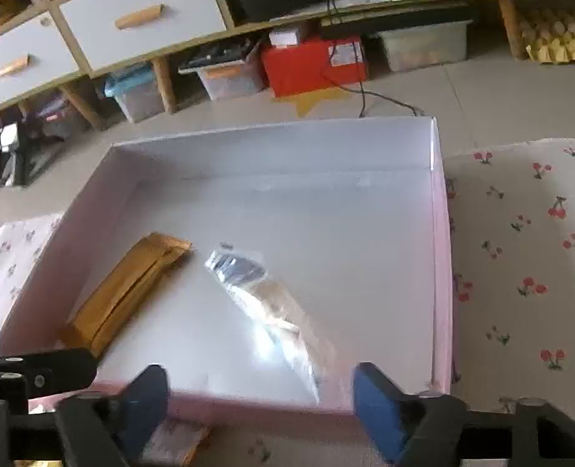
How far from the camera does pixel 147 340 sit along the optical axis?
0.268m

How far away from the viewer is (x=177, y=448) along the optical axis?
19.3 cm

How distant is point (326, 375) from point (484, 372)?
84 mm

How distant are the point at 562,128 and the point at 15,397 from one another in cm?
93.4

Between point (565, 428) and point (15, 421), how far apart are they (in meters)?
0.106

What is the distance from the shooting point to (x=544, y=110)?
81.6 cm

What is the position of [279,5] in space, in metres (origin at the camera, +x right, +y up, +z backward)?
(-0.011, 0.474, -0.885)

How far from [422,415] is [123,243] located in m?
0.288

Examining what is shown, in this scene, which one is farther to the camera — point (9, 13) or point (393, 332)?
point (9, 13)

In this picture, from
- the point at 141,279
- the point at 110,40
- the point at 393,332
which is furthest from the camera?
the point at 110,40

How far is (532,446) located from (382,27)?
989mm

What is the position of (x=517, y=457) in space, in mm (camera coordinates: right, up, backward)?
(39, -36, -64)

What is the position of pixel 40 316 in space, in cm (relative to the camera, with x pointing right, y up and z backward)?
(-16.0, -5.2, -26.7)

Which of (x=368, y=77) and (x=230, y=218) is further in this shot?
(x=368, y=77)

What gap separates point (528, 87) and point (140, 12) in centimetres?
85.7

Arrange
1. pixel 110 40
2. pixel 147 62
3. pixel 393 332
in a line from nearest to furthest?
1. pixel 393 332
2. pixel 110 40
3. pixel 147 62

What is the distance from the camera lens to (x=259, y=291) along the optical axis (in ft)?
0.743

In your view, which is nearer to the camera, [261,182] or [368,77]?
[261,182]

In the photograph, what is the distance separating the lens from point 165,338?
0.266 metres

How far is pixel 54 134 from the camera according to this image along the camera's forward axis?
1206 millimetres

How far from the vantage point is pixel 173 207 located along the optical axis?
346 mm

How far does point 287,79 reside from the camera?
3.345 feet

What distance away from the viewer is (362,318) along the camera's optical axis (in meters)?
0.247
